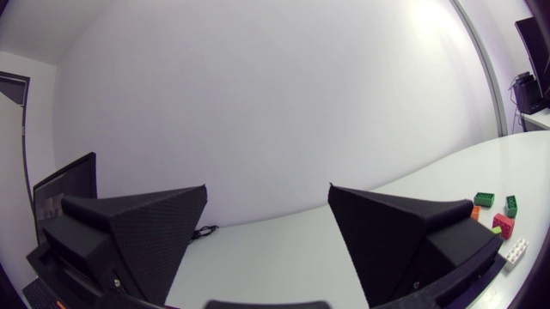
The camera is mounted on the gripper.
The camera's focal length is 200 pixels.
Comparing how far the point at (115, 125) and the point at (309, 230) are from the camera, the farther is the point at (115, 125).
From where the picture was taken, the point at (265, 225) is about 72.3 centimetres away.
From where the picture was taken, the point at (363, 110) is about 73.6 centimetres away.
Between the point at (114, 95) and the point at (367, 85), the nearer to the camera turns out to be the point at (367, 85).
